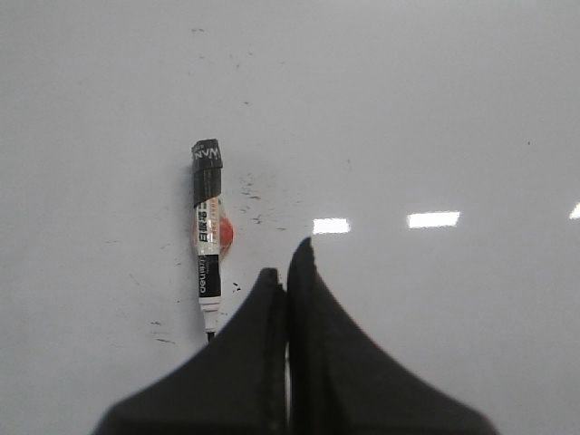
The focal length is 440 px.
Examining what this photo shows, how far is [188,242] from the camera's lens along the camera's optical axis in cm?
32.5

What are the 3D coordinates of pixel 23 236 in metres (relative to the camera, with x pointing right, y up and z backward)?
(-0.192, -0.028, -0.321)

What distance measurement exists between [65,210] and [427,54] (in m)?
0.301

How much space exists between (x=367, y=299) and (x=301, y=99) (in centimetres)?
16.0

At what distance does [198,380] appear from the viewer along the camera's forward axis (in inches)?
2.62

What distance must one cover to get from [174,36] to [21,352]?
25.4 centimetres

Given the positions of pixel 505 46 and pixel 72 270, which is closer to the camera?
pixel 72 270

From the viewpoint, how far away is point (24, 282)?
12.41 inches

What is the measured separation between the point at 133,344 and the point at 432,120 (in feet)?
0.906

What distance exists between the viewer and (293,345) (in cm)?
10.4

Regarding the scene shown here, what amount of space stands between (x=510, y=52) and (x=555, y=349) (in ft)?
0.751

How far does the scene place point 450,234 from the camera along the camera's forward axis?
0.334 meters

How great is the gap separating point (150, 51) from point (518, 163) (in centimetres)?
29.7

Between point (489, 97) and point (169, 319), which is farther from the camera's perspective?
point (489, 97)

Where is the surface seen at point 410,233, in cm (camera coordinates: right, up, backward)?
(8.9, -2.7, -33.3)

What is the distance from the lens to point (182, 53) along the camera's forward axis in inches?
13.72

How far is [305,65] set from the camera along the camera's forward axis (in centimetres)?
35.1

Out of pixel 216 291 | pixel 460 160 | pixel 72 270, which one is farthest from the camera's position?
pixel 460 160

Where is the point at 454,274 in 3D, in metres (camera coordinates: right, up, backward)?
(0.121, -0.057, -0.329)

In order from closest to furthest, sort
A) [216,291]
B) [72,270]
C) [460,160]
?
[216,291]
[72,270]
[460,160]

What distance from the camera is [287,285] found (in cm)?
12.3

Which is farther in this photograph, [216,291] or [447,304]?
[447,304]

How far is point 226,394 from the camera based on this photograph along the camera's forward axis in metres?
0.061
